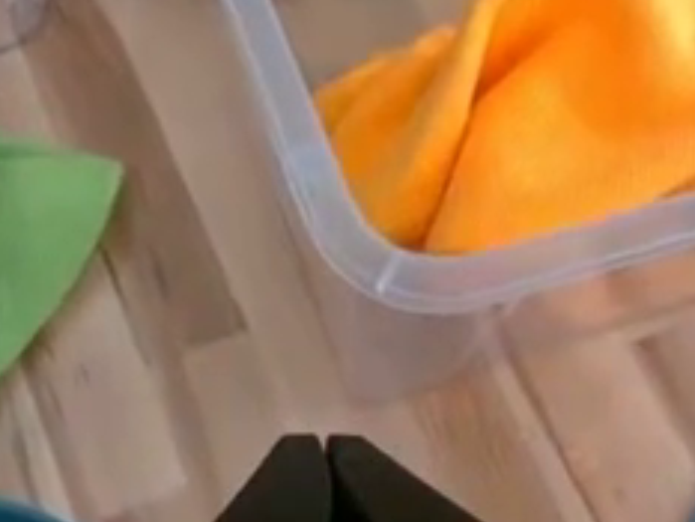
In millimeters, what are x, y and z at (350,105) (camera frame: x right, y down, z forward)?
(0, -60, 385)

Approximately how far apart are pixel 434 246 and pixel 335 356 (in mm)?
80

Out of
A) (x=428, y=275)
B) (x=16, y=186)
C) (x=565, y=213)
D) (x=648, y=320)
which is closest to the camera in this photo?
(x=428, y=275)

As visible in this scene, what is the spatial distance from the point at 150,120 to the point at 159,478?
0.158m

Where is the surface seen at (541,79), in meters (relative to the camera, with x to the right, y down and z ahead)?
(0.063, -0.060, 0.332)

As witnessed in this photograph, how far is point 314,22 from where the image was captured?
0.448 meters

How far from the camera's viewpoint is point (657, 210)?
24.6cm

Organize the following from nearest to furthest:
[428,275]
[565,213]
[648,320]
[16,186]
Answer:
[428,275] < [565,213] < [16,186] < [648,320]

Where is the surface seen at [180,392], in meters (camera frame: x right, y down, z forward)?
(-0.065, 0.051, 0.365)

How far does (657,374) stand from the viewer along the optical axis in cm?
38.9

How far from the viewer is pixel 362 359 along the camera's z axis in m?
0.380

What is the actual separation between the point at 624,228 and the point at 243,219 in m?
0.193

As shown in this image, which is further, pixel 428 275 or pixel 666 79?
pixel 666 79

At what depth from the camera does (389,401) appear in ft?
1.225

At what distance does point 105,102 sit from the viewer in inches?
16.53

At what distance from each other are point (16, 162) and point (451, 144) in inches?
6.67

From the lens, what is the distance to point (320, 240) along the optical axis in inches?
9.27

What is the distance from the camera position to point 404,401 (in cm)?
37.4

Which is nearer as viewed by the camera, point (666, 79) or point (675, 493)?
point (666, 79)

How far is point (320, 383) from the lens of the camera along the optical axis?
37.3 cm

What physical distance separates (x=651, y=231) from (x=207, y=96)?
236 millimetres

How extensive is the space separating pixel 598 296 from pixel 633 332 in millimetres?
20

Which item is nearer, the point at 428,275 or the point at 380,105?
the point at 428,275
